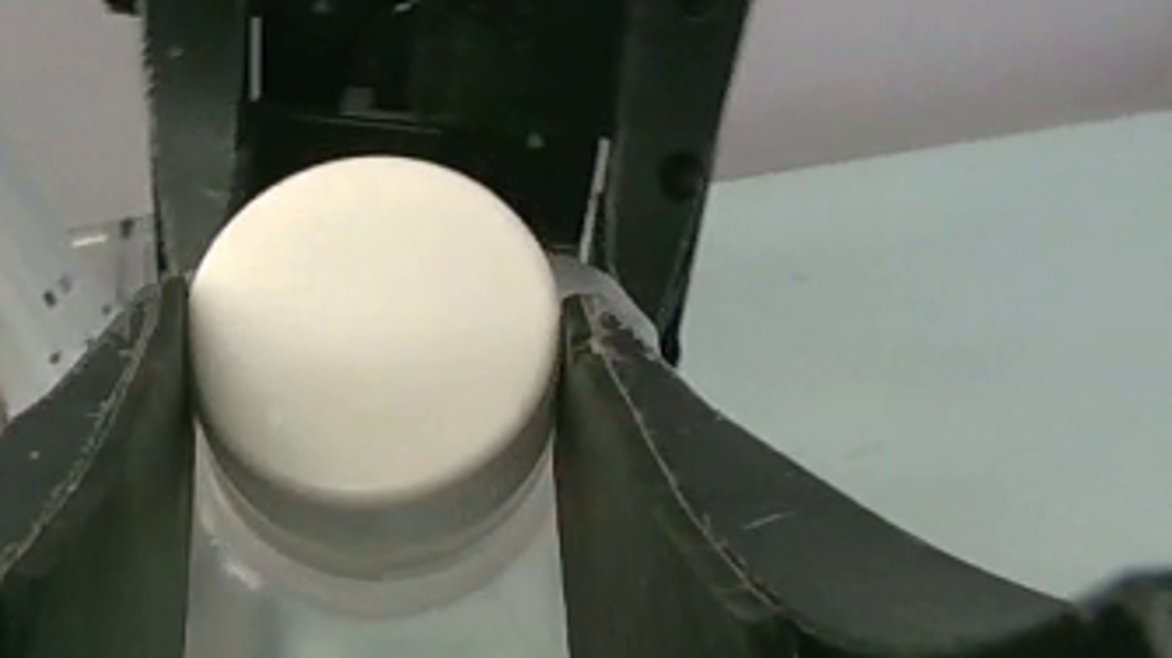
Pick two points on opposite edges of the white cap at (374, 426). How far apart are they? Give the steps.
Physical size ≈ 4.5 cm
Edges: (374, 159), (374, 575)
Apparent size = 575 − 159 = 416 px
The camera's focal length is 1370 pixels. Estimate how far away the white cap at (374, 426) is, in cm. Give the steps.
Distance = focal length × physical size ÷ apparent size = 1370 × 4.5 ÷ 416 = 14.8 cm
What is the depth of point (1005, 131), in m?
1.045
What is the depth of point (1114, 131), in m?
0.962
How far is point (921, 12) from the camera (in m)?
0.971
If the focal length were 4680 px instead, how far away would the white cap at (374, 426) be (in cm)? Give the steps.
Distance = focal length × physical size ÷ apparent size = 4680 × 4.5 ÷ 416 = 50.6 cm
